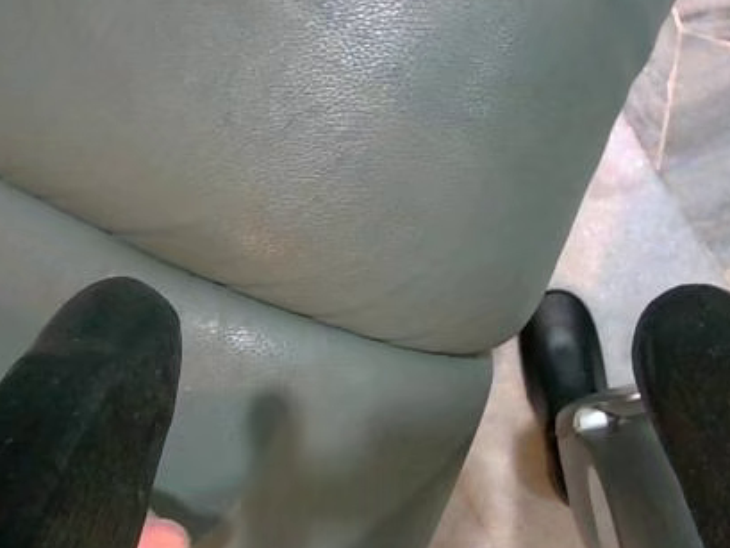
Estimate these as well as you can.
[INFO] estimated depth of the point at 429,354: 0.293 metres
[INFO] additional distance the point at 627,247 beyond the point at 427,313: 0.364 metres
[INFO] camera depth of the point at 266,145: 0.251 metres
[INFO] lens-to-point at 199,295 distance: 0.262 metres
